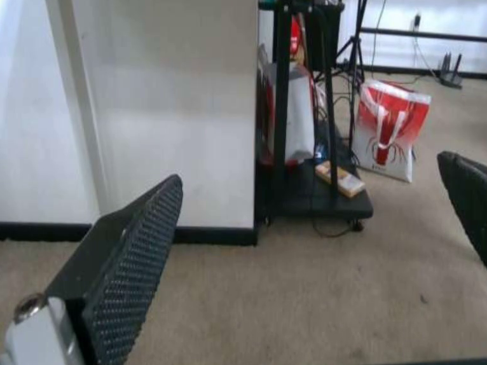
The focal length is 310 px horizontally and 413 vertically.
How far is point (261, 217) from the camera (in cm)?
106.2
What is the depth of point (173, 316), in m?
0.791
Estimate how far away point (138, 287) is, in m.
0.086
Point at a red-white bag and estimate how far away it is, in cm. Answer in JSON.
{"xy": [391, 114], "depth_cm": 132.4}
